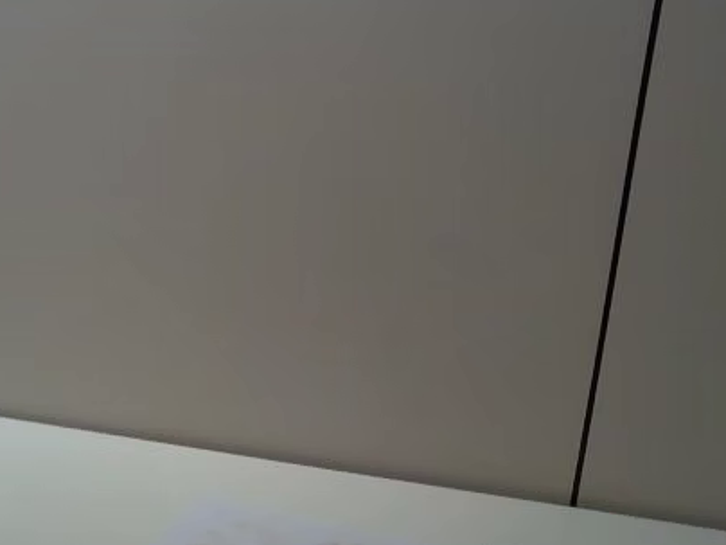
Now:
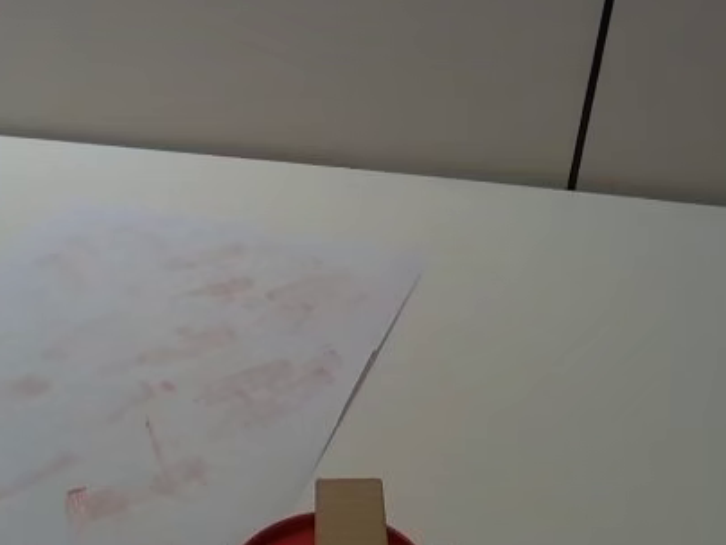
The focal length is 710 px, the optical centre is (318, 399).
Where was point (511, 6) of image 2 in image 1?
[529, 387]
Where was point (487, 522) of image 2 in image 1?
out of view
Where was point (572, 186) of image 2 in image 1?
[574, 502]
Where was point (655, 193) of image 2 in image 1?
[637, 513]
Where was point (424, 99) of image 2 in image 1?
[466, 439]
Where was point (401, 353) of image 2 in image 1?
out of view
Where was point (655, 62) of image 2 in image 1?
[629, 428]
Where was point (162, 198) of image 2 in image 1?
[269, 500]
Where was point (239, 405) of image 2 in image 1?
out of view
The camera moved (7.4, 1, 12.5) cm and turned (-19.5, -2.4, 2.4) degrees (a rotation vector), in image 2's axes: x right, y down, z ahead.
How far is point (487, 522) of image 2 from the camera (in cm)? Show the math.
In image 1: out of view, so can't triangulate
Depth ≈ 23.9 cm
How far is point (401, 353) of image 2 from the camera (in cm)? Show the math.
In image 1: out of view, so can't triangulate
Depth ≈ 30.3 cm
